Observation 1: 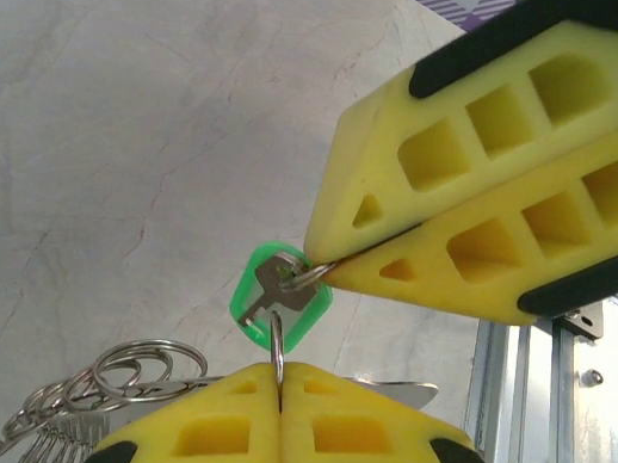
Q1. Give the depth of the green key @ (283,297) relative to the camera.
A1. Around 0.096 metres.

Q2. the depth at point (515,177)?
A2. 0.079 metres, roughly.

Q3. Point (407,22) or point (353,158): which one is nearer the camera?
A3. The closer one is point (353,158).

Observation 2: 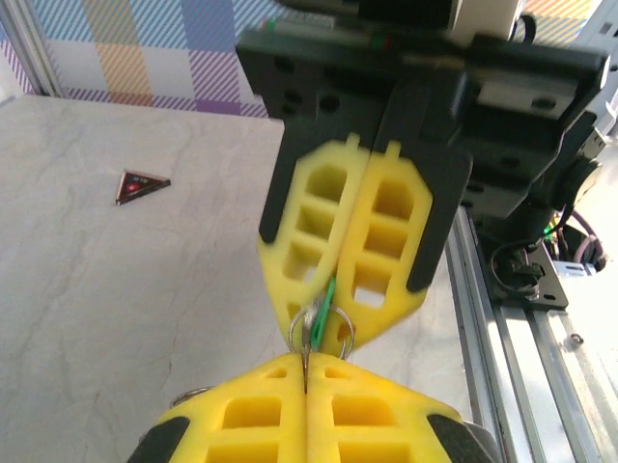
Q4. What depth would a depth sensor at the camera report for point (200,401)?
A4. The depth is 0.069 metres.

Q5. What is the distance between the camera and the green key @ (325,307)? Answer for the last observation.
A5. 0.104 metres or so.

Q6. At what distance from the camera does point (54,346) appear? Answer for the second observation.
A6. Approximately 0.310 metres.

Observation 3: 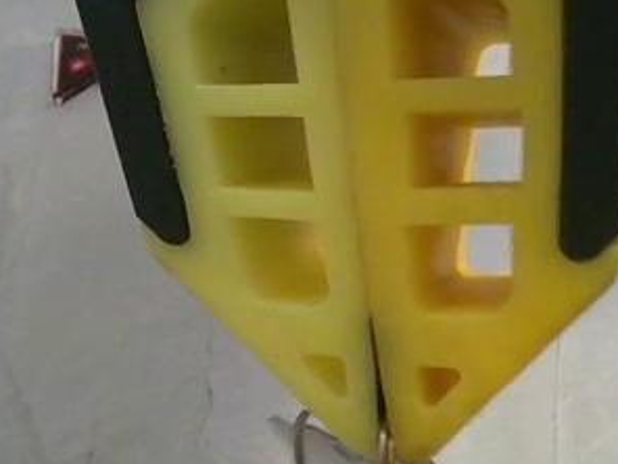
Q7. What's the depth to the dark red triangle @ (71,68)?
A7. Roughly 0.508 metres.

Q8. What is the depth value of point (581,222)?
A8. 0.074 metres or so.

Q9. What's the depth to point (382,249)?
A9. The camera is 0.082 metres from point (382,249).

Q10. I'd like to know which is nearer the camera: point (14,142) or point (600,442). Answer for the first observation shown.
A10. Point (14,142) is closest.

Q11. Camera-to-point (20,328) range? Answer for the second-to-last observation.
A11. Maybe 0.321 metres.

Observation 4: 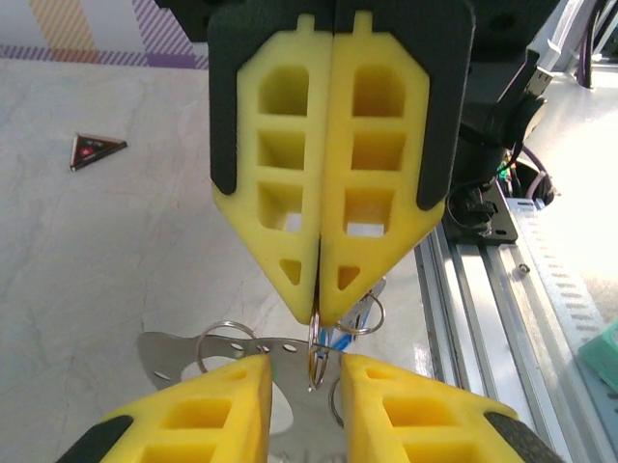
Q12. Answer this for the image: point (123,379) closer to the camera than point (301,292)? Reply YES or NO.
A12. NO

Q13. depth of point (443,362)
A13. Somewhere near 0.298 metres.

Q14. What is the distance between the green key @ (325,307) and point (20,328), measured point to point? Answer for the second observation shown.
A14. Straight line: 0.336 metres.

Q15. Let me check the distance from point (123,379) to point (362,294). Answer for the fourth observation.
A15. Estimated: 0.263 metres.

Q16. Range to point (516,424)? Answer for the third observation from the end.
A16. Somewhere near 0.275 metres.

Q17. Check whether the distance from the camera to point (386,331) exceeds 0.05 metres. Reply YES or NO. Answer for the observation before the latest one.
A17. YES

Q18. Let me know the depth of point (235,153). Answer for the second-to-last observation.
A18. It's about 0.086 metres away.

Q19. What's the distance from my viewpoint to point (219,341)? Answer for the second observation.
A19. The depth is 0.320 metres.

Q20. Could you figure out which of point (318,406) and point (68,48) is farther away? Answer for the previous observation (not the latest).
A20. Farther: point (68,48)

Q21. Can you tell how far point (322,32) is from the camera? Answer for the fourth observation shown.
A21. It's roughly 0.075 metres from the lens.

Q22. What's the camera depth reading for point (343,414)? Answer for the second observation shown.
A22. Maybe 0.072 metres.

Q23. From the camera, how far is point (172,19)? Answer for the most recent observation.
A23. Roughly 0.630 metres from the viewpoint.

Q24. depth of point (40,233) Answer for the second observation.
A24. It's roughly 0.408 metres from the lens.

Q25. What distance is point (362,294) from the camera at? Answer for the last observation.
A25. Depth: 0.085 metres.

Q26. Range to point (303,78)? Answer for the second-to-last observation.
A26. About 0.076 metres from the camera.

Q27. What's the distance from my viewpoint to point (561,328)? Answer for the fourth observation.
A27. Point (561,328) sits about 0.318 metres away.

